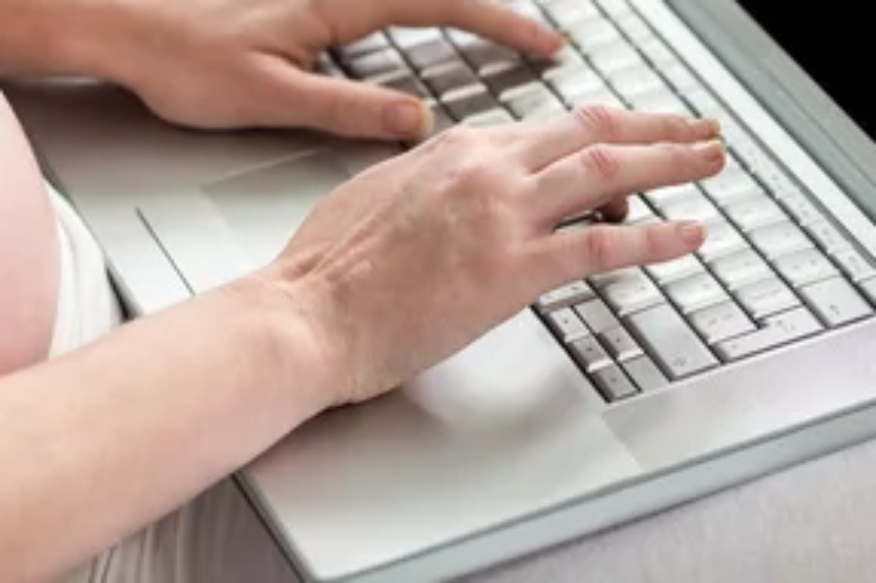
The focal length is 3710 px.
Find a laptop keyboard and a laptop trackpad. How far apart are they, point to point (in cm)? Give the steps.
Laptop keyboard: at (740, 206), depth ≈ 126.0 cm
Laptop trackpad: at (239, 218), depth ≈ 127.3 cm
Offset across the image ≈ 17.1 cm
Depth offset = 127.3 - 126.0 = 1.3 cm
Total distance = sqrt(offset across the image^2 + depth offset^2) = sqrt(17.1^2 + 1.3^2) = 17.1 cm
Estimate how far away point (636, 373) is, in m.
1.19
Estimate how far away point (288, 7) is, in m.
1.32
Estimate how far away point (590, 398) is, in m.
1.18
